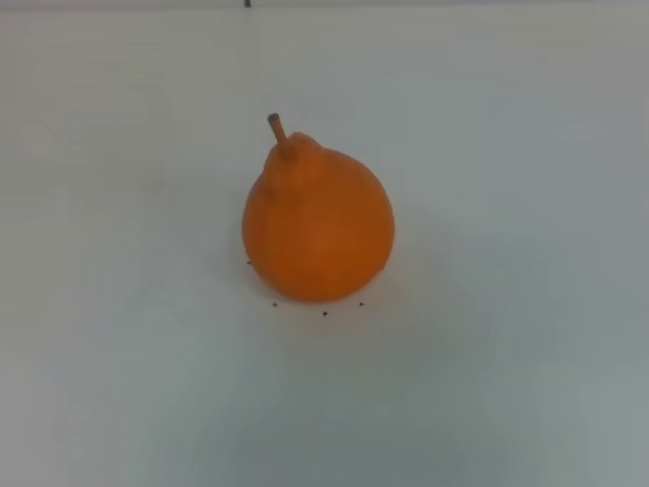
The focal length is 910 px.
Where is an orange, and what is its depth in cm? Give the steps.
Location: (320, 224)
Edges: (299, 300), (338, 154)
Size in the image = √((338 - 299)² + (300 - 154)²) = 151 px
Actual size ≈ 7.6 cm
Depth = focal length × actual size / size in the image = 910 × 7.6 / 151 = 45.8 cm
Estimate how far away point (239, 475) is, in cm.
41.0
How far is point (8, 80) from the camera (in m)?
0.61
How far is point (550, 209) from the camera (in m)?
0.53
